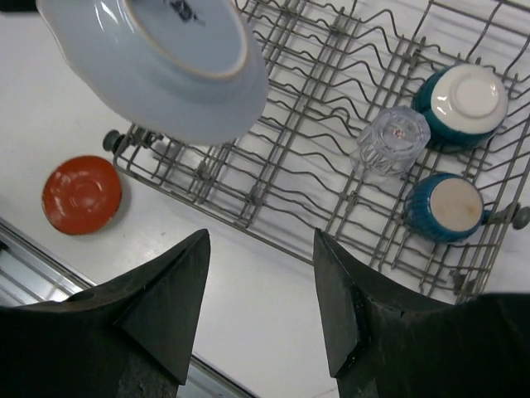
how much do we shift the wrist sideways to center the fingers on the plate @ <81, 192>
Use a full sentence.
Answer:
The side offset from the fingertips to the plate @ <81, 192> works out to 27.5 centimeters to the left.
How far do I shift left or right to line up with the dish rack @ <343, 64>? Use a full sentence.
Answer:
The left/right gap between the gripper fingers and the dish rack measures 11.0 centimeters to the right.
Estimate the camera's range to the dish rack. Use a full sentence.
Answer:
The image puts the dish rack at a depth of 48.7 centimeters.
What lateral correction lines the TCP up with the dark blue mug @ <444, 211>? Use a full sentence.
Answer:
The left/right gap between the gripper fingers and the dark blue mug @ <444, 211> measures 20.1 centimeters to the right.
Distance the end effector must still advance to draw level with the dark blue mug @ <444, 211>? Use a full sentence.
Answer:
The approach-axis offset between the TCP and the dark blue mug @ <444, 211> is 14.4 centimeters.
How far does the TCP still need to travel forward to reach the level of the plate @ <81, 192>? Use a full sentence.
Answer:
Along the tool axis, the plate @ <81, 192> sits beyond the tool tip by 22.6 centimeters.
